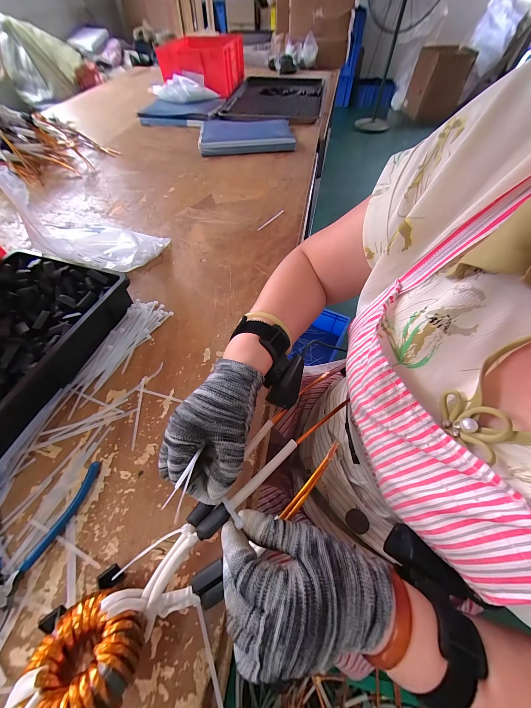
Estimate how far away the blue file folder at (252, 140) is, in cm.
83.4
